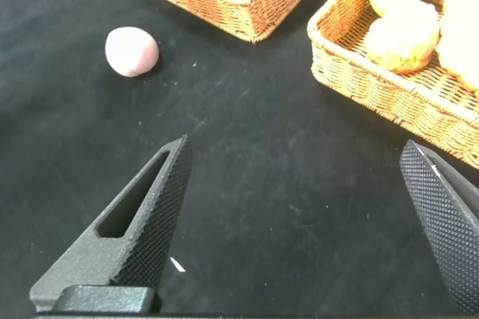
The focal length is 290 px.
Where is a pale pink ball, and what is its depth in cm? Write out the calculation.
Pixel: (131, 48)
Opposite edges: (106, 51), (158, 51)
Size in pixels = 158 - 106 = 52 px
Real size ≈ 6.8 cm
Depth = focal length · real size / size in pixels = 290 · 6.8 / 52 = 37.9 cm
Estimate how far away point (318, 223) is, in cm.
29.2
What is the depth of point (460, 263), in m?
0.080
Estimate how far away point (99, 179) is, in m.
0.360
